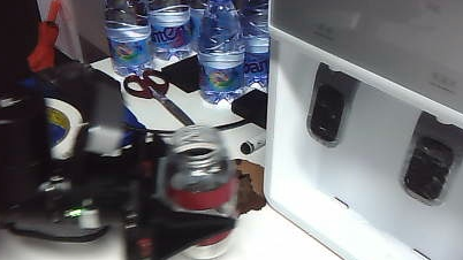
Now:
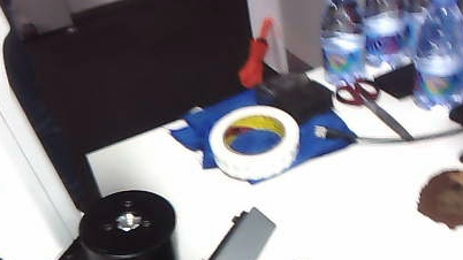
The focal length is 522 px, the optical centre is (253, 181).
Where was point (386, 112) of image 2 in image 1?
[174, 104]
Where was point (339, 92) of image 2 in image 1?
[128, 84]
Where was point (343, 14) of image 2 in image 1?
[126, 4]
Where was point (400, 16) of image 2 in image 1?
[184, 9]
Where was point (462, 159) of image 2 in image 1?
[242, 149]
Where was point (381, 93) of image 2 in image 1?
[169, 86]
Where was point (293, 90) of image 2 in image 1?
[76, 81]
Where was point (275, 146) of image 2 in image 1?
[60, 139]
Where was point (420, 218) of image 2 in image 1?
hidden
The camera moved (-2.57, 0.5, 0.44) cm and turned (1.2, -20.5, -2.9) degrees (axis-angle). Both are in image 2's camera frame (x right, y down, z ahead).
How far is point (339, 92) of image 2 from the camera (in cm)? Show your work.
Match in image 1: (128, 84)
Lens distortion: small
Corrected for the turn = (128, 84) rotated by (-1.2, 20.5, 2.9) degrees = (322, 96)
Disparity in x = 322 − 339 = -17 px
Pixels from centre = 322 − 253 = 69 px
Depth = (focal length × move right − pixels from centre × move ahead) / disparity = (522 × (-2.57) − 69 × 0.44) / (-17) = (-1341.54 − 30.36) / (-17) = -1371.9 / (-17) = 80.7 cm
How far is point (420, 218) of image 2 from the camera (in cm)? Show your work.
Match in image 1: hidden, so can't triangulate
Estimated depth ≈ 57.9 cm
